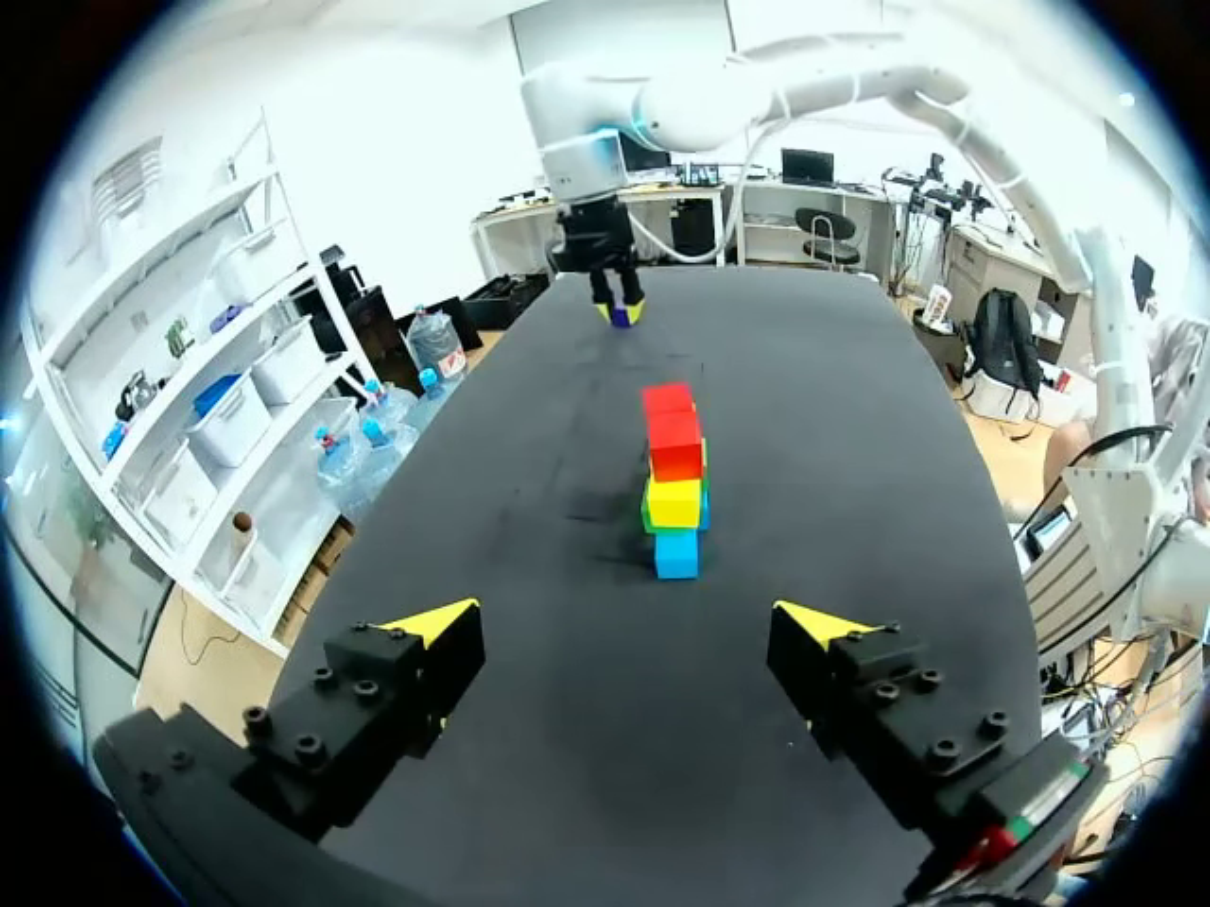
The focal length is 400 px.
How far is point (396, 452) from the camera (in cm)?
108.4
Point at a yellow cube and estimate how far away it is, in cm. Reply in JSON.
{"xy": [674, 501], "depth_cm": 24.0}
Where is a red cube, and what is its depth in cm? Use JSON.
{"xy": [674, 433], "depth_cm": 23.2}
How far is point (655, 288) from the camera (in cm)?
69.4
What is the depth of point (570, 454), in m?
0.407
